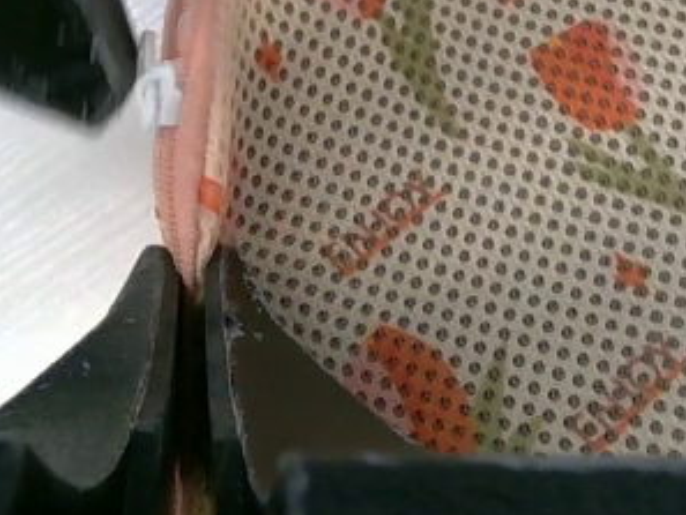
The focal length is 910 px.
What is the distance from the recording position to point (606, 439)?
15.4 cm

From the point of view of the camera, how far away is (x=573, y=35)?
0.166 meters

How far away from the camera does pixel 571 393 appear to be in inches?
6.04

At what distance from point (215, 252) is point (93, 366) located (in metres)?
0.046

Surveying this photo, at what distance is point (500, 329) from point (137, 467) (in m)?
0.094

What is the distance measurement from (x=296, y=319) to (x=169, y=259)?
2.6 centimetres

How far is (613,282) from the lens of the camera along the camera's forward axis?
6.22 inches

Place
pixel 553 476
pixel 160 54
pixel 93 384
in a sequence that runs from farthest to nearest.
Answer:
pixel 160 54, pixel 93 384, pixel 553 476

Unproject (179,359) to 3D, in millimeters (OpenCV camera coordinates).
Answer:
(-18, 11, 98)

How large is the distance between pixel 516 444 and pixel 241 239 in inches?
2.13

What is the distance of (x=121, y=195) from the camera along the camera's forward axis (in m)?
0.231

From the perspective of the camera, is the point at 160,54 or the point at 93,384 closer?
the point at 93,384

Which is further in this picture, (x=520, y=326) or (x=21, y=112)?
(x=21, y=112)

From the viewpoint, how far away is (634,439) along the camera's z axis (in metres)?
0.154

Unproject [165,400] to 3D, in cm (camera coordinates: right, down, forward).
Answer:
(-1.7, 1.4, 8.8)

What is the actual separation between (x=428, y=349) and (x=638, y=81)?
2.44 inches

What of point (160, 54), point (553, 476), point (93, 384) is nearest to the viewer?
point (553, 476)

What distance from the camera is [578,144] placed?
16.2 cm

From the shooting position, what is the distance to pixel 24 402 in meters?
0.084

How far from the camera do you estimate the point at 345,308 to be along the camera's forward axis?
153mm

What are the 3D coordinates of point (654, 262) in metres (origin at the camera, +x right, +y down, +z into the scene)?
(0.051, 0.000, 0.160)

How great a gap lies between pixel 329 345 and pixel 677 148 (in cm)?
7.0
